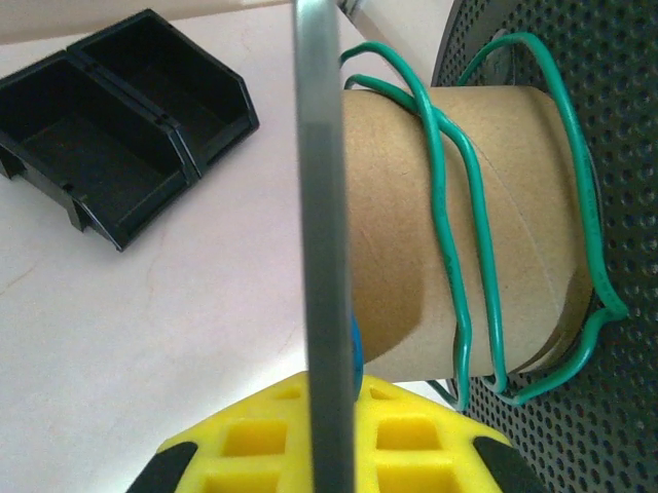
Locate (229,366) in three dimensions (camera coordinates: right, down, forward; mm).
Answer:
(-102, 124, 414)

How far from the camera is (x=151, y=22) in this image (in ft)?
1.566

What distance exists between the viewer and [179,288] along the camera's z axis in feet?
1.409

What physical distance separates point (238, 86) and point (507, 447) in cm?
50.2

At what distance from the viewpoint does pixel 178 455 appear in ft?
0.200

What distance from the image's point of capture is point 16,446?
326mm

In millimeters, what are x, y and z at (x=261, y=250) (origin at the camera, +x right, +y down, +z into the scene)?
(-81, 5, 484)

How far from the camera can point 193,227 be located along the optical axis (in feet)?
1.525

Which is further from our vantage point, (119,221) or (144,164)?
(144,164)

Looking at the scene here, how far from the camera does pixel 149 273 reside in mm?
424

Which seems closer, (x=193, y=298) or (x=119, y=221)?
(x=119, y=221)

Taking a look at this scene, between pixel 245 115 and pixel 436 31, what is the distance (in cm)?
42.8

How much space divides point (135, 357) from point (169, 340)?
0.111 feet

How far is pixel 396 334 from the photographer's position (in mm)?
97

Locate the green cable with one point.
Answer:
(463, 330)

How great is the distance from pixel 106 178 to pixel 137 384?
0.749ft

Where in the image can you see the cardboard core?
[386, 226]

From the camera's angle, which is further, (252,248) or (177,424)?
(252,248)

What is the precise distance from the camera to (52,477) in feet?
1.069
